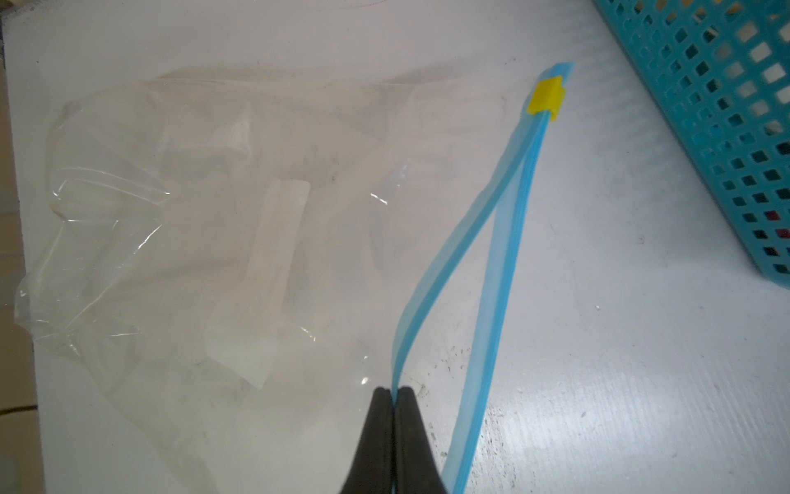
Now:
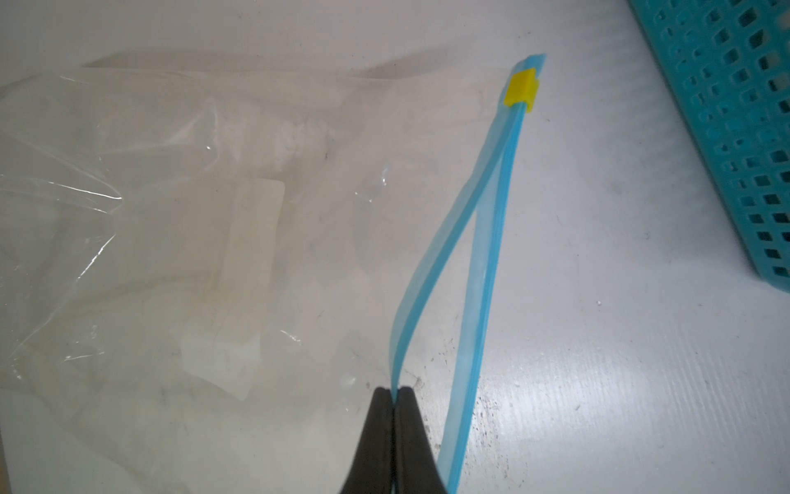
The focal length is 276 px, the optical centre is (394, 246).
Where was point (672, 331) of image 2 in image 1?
[675, 334]
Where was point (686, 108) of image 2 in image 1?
[667, 118]
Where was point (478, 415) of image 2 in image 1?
[483, 422]
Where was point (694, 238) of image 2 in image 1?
[689, 240]
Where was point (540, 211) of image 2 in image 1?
[533, 220]
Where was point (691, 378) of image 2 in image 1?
[699, 382]
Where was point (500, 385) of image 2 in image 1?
[503, 391]
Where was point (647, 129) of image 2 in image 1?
[632, 139]
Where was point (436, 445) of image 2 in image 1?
[442, 453]
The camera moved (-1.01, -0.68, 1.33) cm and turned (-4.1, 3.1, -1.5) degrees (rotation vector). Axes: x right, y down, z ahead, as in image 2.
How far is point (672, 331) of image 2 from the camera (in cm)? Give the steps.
Match in image 1: (675, 334)
Lens distortion: small
Corrected for the turn = (675, 334) rotated by (4.1, -3.1, 1.5) degrees = (639, 315)
Disparity in x = 639 - 672 = -33 px
Pixels from centre = 639 - 394 = 245 px
Depth = (focal length * move right - pixels from centre * move ahead) / disparity = (276 * (-1.01) - 245 * 1.33) / (-33) = (-278.76 - 325.85) / (-33) = -604.61 / (-33) = 18.3 cm
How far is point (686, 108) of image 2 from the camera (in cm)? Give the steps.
Match in image 1: (667, 118)
Lens distortion: small, but non-square pixels can throw off triangulation
Estimated depth ~ 17.5 cm
